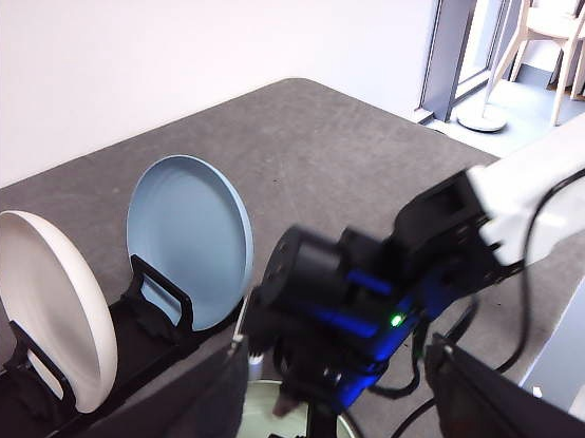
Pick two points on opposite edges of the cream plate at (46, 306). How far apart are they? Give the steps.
Actual size ≈ 19.2 cm
Edge pixels: (8, 211), (103, 401)
Size in pixels = √((103 − 8)² + (401 − 211)²) = 212 px
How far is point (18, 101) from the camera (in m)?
0.73
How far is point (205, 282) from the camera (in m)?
0.57
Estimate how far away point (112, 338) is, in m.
0.41
